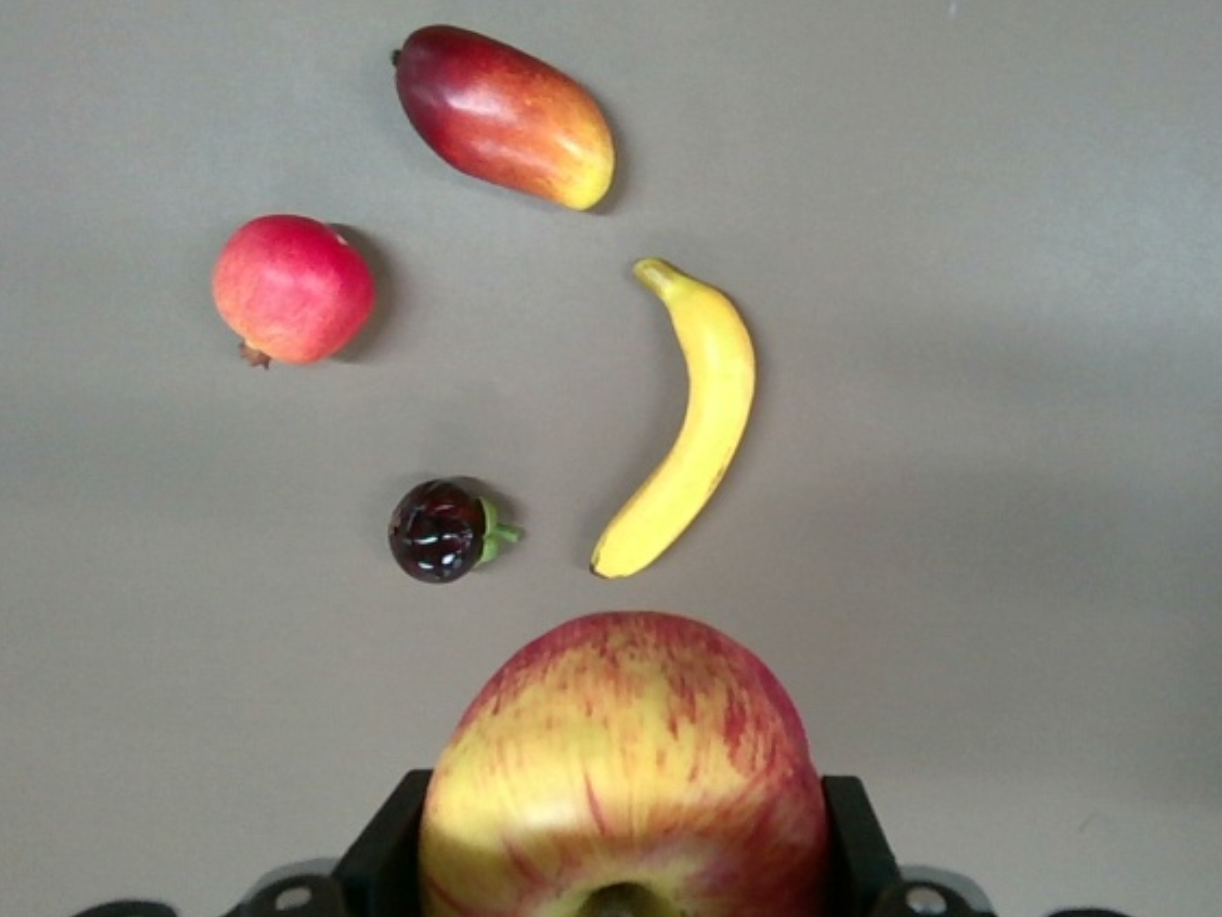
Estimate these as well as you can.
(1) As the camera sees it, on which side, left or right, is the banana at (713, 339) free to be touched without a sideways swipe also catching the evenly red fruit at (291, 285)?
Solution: right
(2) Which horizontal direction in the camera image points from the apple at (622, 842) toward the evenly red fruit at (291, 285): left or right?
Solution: left
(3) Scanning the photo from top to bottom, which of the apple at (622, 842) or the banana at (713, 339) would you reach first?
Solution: the banana
